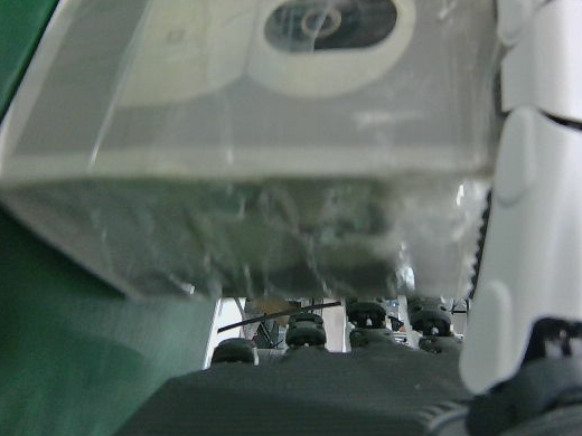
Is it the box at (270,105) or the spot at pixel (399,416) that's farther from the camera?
The box at (270,105)
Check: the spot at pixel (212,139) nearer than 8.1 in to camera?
Yes
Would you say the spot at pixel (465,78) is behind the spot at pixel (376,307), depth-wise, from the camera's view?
No
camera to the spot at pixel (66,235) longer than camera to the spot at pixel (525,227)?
Yes
